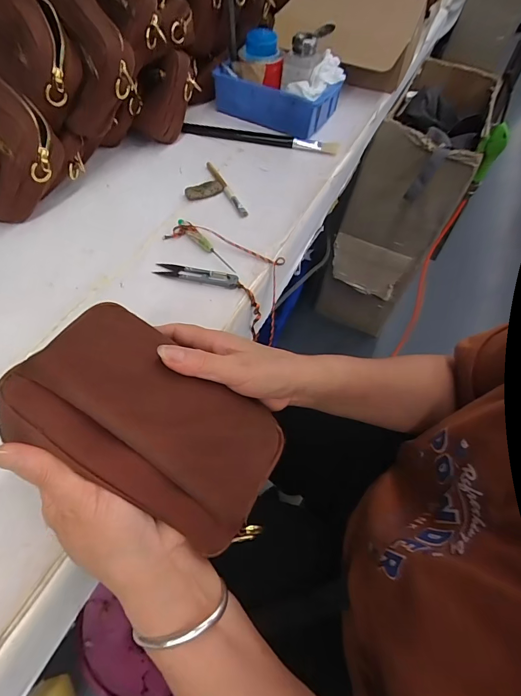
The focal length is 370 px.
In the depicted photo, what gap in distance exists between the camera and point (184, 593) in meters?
0.224

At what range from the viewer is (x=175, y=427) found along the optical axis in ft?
0.849

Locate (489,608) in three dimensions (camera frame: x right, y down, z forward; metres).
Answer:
(0.119, 0.135, 0.194)

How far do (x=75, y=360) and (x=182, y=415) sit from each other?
8.1 cm

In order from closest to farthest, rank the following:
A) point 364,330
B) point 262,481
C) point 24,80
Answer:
point 262,481
point 24,80
point 364,330

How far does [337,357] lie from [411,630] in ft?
0.670

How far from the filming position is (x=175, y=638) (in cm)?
21.3

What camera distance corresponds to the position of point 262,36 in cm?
63.7

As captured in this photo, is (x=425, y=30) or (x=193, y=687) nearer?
(x=193, y=687)

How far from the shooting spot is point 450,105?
3.498 ft

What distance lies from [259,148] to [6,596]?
63.6cm

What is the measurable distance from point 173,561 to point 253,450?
9.3 cm

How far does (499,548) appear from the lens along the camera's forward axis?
0.744 feet

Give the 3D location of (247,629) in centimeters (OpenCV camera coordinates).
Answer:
(-0.9, 18.4, 24.6)

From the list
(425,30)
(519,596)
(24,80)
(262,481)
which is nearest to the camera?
(519,596)

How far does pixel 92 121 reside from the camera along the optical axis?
0.486 metres

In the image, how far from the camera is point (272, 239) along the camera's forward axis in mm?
498

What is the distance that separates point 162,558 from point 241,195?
18.04 inches

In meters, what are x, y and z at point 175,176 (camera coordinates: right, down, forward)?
(-0.129, -0.257, 0.564)

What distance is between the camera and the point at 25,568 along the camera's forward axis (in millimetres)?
280

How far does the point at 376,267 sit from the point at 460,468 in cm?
93.6

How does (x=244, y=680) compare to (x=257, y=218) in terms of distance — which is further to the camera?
(x=257, y=218)

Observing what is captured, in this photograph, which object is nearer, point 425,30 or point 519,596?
point 519,596
